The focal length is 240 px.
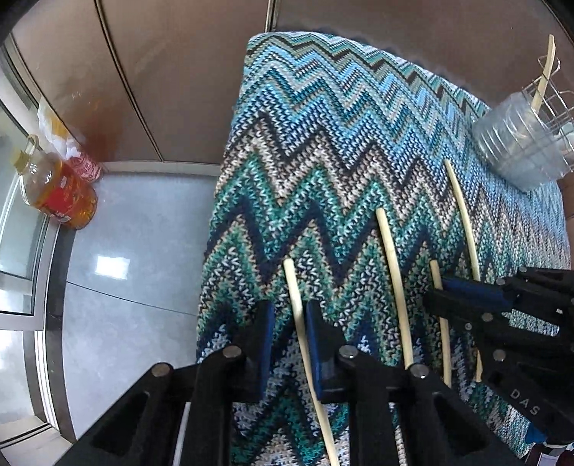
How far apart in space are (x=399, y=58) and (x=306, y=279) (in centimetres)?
30.6

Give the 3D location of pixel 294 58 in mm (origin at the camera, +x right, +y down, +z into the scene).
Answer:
(6, -161, 172)

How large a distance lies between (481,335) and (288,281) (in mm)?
109

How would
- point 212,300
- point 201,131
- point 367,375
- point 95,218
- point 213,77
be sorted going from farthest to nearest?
point 95,218, point 201,131, point 213,77, point 212,300, point 367,375

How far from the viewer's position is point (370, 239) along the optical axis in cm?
13.6

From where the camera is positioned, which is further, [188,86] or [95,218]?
[95,218]

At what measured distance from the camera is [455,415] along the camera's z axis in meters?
0.038

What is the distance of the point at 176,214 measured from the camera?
1.948 ft

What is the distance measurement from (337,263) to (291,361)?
0.196 ft

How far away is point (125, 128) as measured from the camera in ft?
1.327

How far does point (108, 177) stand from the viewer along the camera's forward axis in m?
0.596

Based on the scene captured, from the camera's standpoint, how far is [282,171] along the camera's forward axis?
13.6 cm

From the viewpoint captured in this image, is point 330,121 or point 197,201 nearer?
point 330,121

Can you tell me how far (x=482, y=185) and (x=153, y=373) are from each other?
28.2cm

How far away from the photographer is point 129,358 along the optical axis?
0.464 m

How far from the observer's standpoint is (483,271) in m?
0.144

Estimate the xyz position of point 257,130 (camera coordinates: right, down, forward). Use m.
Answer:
(-0.019, -0.065, 0.138)

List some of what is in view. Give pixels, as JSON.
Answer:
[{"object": "wire rack", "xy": [562, 102]}]
